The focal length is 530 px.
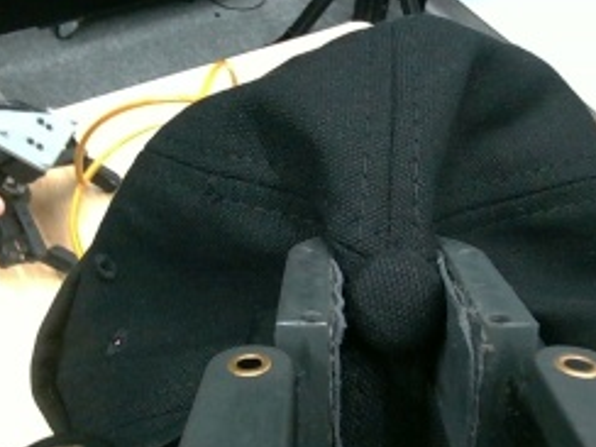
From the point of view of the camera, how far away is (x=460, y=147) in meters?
0.130

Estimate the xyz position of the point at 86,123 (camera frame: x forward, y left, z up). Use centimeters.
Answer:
(60.0, 22.8, 10.8)

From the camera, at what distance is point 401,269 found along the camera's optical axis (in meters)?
0.093

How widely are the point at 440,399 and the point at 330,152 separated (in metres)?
0.055

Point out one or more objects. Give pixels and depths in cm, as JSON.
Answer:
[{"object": "cap", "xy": [394, 159], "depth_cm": 11.2}]

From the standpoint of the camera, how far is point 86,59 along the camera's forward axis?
1.624 metres

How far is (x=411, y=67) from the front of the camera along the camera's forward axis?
0.427ft

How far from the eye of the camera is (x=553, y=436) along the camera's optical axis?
0.059 meters

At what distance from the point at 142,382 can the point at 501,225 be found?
9.2cm

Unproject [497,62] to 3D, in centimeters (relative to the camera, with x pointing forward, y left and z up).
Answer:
(14.0, -5.3, 4.3)

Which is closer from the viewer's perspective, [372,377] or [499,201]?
[372,377]

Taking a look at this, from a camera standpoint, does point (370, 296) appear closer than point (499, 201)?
Yes

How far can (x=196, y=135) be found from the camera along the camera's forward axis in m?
0.140

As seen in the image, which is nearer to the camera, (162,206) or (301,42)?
(162,206)

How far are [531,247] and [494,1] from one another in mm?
1761

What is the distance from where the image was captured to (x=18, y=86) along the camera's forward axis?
5.045ft

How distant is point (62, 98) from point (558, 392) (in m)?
1.647

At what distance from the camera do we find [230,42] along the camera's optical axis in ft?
5.646
